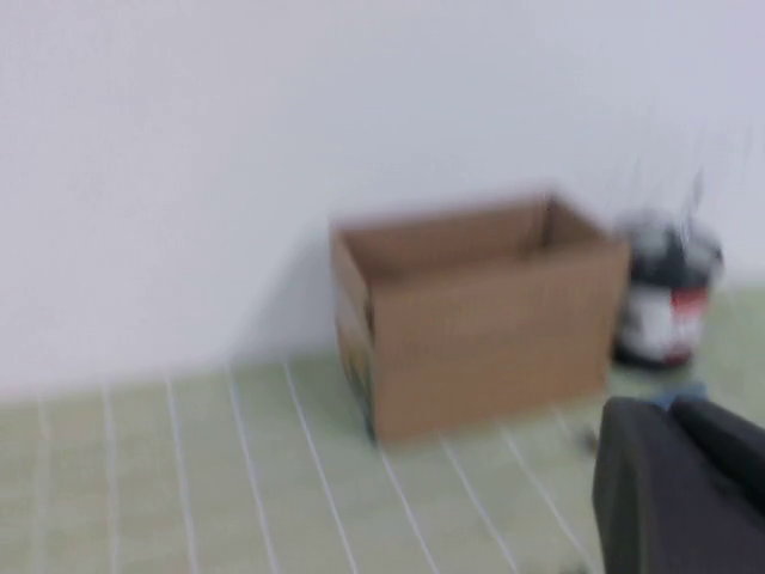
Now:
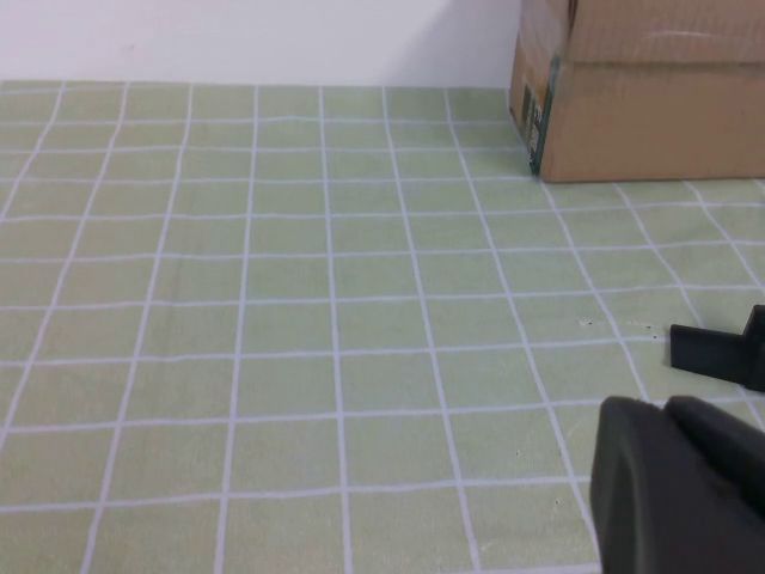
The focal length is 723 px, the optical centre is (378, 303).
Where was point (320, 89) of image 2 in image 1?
[169, 386]
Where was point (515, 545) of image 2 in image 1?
out of view
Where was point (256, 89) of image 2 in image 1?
[105, 395]
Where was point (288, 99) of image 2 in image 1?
[138, 400]
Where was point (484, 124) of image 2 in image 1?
[322, 388]
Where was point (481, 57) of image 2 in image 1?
[308, 327]
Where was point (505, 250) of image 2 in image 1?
[356, 535]
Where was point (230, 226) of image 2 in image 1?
[96, 571]
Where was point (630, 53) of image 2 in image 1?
[424, 345]
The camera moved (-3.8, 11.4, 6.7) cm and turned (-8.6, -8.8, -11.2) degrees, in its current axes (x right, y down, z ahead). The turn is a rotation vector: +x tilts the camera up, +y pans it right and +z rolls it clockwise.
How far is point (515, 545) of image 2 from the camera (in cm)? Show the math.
Same point in image 1: out of view, so can't triangulate
Estimated depth: about 28.8 cm
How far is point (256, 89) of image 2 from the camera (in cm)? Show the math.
Same point in image 1: (105, 395)
Lens distortion: small
Without the rotation = (105, 395) rotated by (8.6, 8.8, 11.2) degrees = (224, 243)
Disparity in y = 243 - 89 = 154 px
Pixels from centre = 243 - 303 = -60 px
Depth = (focal length * move down - pixels from centre * move ahead) / disparity = (723 * 11.4 - (-60) * 6.7) / 154 = (8242.2 - (-402)) / 154 = 8644.2 / 154 = 56.1 cm
